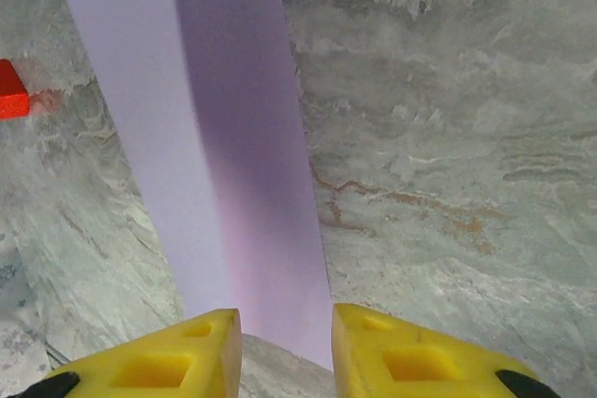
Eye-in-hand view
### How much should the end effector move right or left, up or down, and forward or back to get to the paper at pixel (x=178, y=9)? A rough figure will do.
0.05 m to the left, 0.05 m up, 0.15 m forward

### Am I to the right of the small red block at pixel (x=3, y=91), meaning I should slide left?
yes

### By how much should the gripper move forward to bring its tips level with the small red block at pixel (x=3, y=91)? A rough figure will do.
0.34 m

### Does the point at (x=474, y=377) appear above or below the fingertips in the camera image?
below

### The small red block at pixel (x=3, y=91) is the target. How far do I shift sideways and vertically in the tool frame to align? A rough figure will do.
0.27 m to the left, 0.04 m down

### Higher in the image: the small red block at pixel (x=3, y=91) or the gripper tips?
the small red block at pixel (x=3, y=91)

